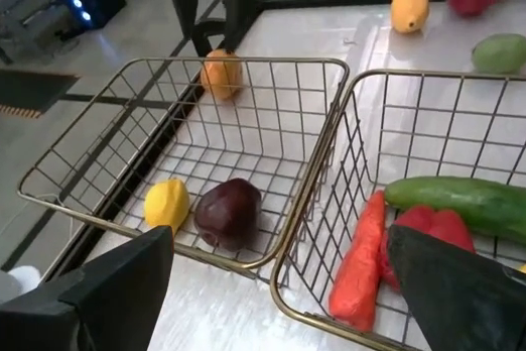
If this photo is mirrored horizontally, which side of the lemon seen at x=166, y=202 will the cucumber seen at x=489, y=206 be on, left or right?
Left
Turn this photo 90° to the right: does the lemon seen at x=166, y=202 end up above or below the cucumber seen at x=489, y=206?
Above
